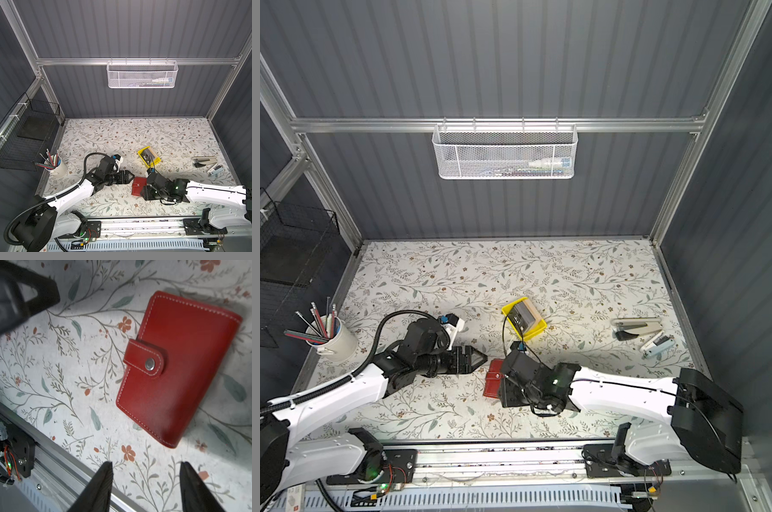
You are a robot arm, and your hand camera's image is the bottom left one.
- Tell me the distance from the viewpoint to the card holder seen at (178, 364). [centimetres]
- The card holder seen at (178, 364) sits about 10.7 centimetres away.
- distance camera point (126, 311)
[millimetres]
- About 156 millimetres from the camera.
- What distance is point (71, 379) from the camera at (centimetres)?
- It's about 21.2 centimetres away.
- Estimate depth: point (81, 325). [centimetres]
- I'd say 19.2 centimetres.
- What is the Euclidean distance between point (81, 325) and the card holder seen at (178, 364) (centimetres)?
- approx 13.6 centimetres
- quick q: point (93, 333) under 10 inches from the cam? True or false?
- True
